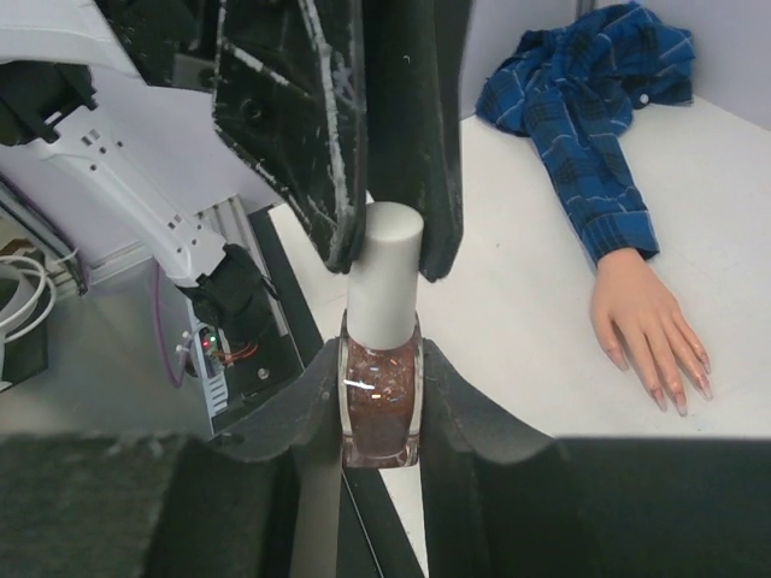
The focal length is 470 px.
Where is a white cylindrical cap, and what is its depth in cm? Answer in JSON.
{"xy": [383, 276], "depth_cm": 9.9}
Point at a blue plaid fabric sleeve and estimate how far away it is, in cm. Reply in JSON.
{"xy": [569, 90], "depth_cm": 73.3}
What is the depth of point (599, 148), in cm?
68.0
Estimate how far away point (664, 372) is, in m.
0.476
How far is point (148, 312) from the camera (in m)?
0.731
